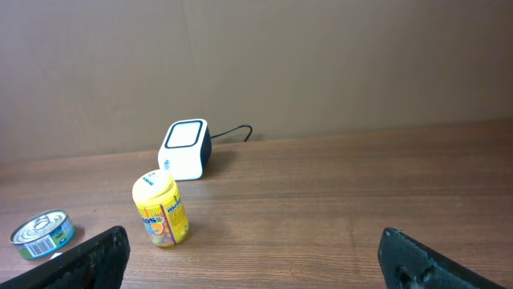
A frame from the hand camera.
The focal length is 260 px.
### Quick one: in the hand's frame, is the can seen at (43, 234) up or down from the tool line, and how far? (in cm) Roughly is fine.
21 cm down

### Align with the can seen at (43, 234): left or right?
Left

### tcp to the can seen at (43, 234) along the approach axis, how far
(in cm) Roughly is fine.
Approx. 21 cm

